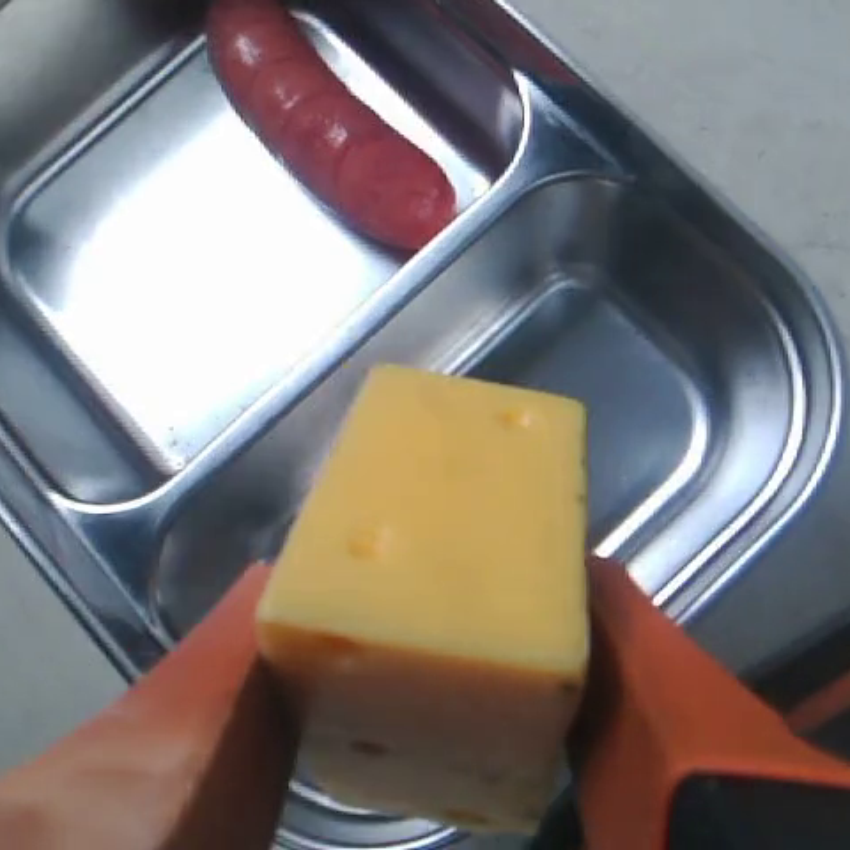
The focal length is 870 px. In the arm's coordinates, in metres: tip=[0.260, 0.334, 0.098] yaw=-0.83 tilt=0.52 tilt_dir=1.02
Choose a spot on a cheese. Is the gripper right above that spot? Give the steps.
Cheese: at (443, 514)
Spot straight below the gripper: (436, 620)
Error right in the picture: about 0.004 m
Error up in the picture: about 0.015 m
Picture right, in the arm's axes = (cos(yaw), sin(yaw)) = (cos(-0.83), sin(-0.83)) = (0.675, -0.738)
Picture up, in the arm's axes = (-sin(yaw), cos(yaw)) = (0.738, 0.675)
Move = error right * picture right + error up * picture up = 0.004 * (0.675, -0.738) + 0.015 * (0.738, 0.675) = (0.014, 0.007) m
New position = tip + move = (0.260, 0.334) + (0.014, 0.007) = (0.274, 0.341) m
Distance to move = sqrt(0.014^2 + 0.007^2) = 0.016 m
Lined up (within 0.02 m)? 0.016 < 0.02, so yes
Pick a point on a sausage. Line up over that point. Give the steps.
Sausage: at (328, 124)
Spot straight below the gripper: (436, 620)
Error right in the picture: about -0.041 m
Error up in the picture: about 0.112 m
Picture right, in the arm's axes = (cos(yaw), sin(yaw)) = (cos(-0.83), sin(-0.83)) = (0.675, -0.738)
Picture up, in the arm's axes = (-sin(yaw), cos(yaw)) = (0.738, 0.675)
Move = error right * picture right + error up * picture up = -0.041 * (0.675, -0.738) + 0.112 * (0.738, 0.675) = (0.055, 0.106) m
New position = tip + move = (0.260, 0.334) + (0.055, 0.106) = (0.315, 0.440) m
Distance to move = sqrt(0.055^2 + 0.106^2) = 0.119 m
Lined up to begin with (within 0.02 m)? 0.119 >= 0.02, so no
